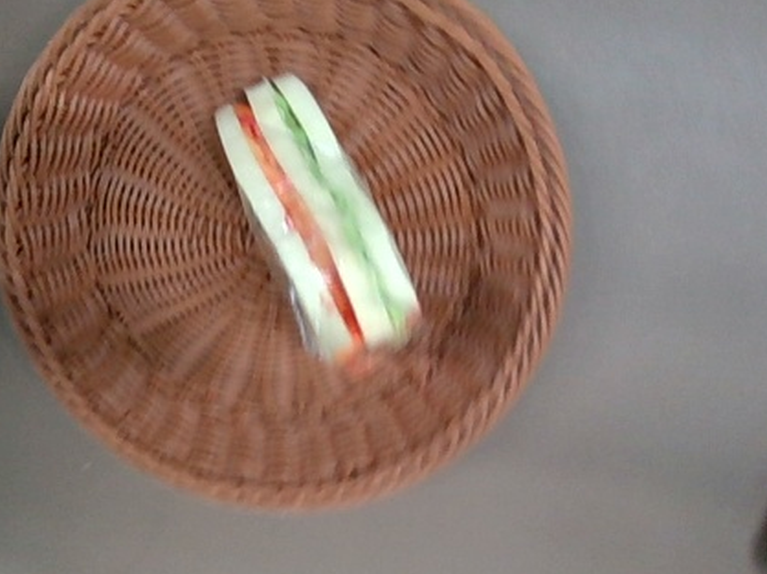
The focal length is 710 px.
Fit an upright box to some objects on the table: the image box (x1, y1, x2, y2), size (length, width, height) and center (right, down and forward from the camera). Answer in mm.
- clear plastic package: [215, 75, 420, 363], [122, 52, 120], [-34, -40, 347] mm

